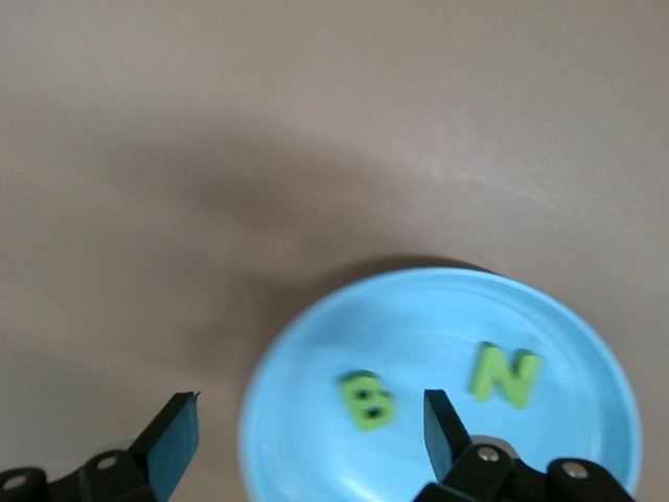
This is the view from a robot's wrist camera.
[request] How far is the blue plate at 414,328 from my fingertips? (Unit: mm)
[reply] about 74 millimeters
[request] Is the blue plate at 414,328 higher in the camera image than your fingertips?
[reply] yes
